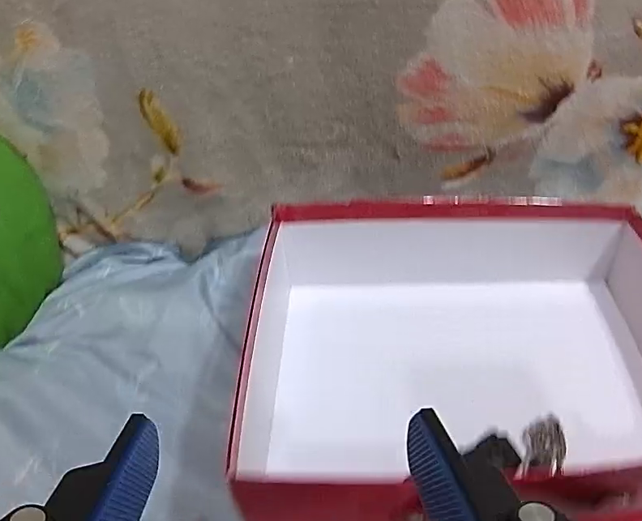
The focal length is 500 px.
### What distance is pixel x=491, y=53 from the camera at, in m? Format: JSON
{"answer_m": 0.381}

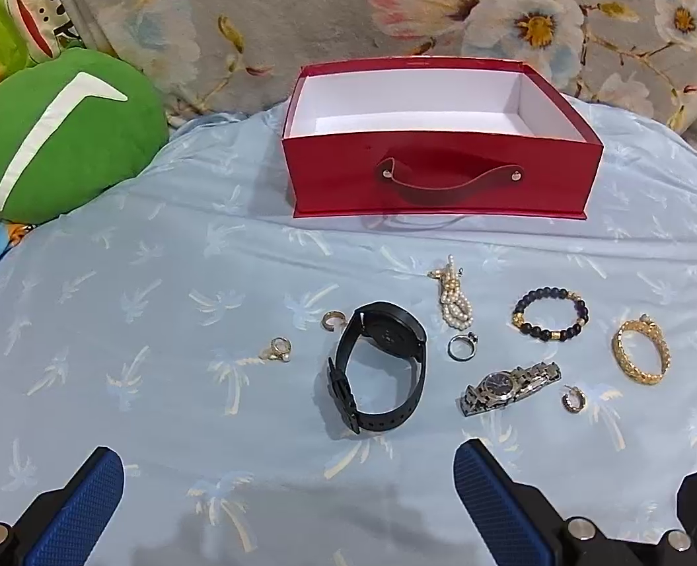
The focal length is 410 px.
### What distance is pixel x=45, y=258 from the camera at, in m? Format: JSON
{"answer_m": 0.417}

